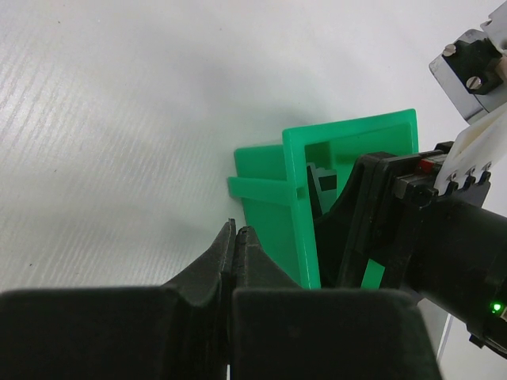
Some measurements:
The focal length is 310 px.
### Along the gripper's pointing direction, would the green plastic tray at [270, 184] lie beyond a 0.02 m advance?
Yep

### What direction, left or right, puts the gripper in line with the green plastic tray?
right

